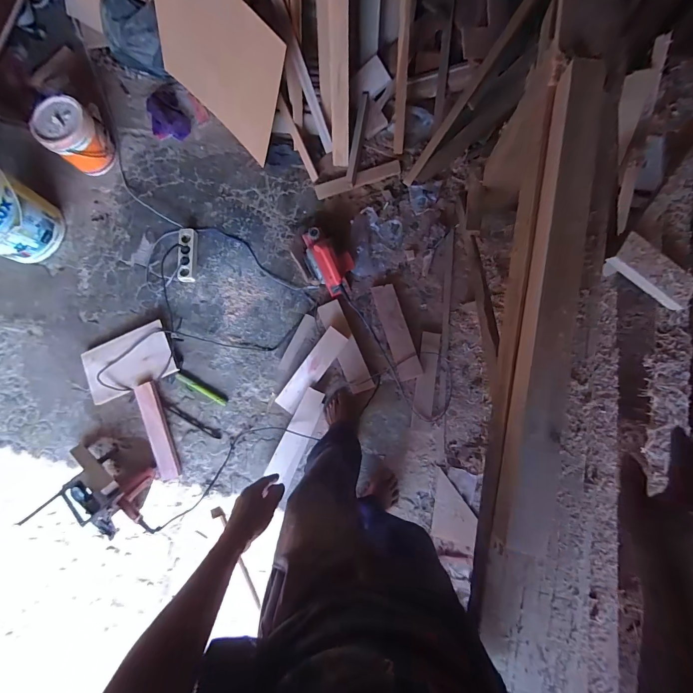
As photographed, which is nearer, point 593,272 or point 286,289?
point 593,272

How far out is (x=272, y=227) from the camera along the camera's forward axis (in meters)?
1.378

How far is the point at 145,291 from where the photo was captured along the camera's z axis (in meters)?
1.372

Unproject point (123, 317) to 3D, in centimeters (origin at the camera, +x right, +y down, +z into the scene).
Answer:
(-87.4, -11.2, 137.0)

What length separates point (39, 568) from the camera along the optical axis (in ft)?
4.042

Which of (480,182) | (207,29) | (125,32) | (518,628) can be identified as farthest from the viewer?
(125,32)

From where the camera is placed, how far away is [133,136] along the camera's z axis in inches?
58.21

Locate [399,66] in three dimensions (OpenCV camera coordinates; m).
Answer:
(0.184, -0.979, 1.223)

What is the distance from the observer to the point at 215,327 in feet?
4.372

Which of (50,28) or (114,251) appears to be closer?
(114,251)

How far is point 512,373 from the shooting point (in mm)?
610

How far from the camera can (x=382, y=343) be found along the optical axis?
4.263 feet

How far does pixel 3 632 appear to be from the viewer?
3.975ft

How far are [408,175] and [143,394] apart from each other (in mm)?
1284

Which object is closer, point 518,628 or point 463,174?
point 518,628

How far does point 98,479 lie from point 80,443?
7.28 inches

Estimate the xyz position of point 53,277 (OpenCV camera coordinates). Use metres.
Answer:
(-1.157, -0.273, 1.382)

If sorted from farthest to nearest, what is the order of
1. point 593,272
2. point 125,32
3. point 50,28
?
point 50,28, point 125,32, point 593,272

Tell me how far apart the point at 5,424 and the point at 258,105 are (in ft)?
4.960

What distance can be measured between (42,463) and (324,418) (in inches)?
42.53

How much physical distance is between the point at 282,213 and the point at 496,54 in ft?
2.934

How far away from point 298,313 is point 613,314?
94.6cm

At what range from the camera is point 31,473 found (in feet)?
4.286
